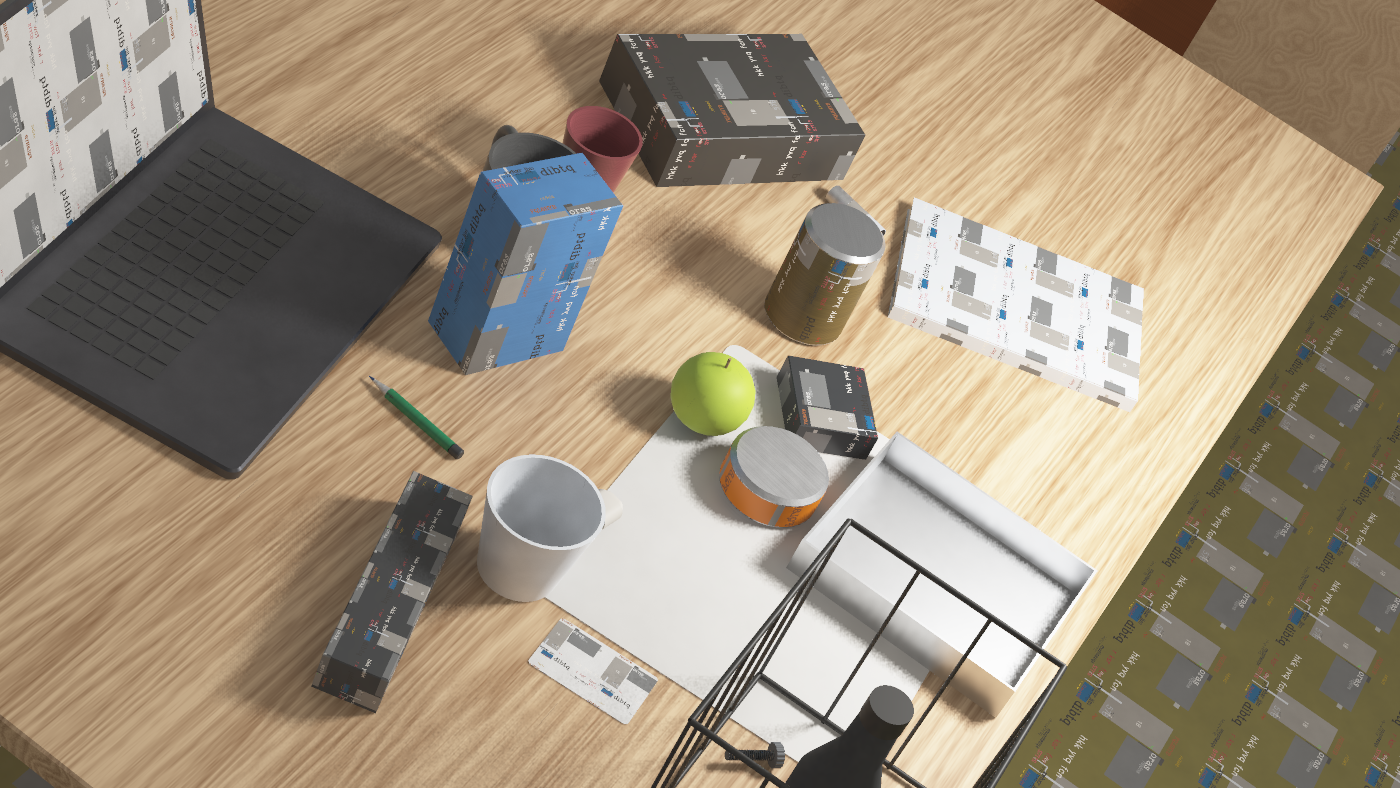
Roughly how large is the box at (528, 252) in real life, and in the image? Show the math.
Real size ~ 18.6 cm
Edge pixels: (487, 369), (563, 156)
Size in pixels = sqrt((563 - 487)**2 + (369 - 156)**2) = 226 px
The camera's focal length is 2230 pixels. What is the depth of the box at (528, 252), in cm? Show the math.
Depth = focal length * real size / size in pixels = 2230 * 18.6 / 226 = 183.5 cm
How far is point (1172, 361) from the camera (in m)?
2.13
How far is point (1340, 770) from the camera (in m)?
2.96
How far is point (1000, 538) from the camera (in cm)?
187.1
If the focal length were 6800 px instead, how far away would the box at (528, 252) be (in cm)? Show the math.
Depth = focal length * real size / size in pixels = 6800 * 18.6 / 226 = 559.6 cm
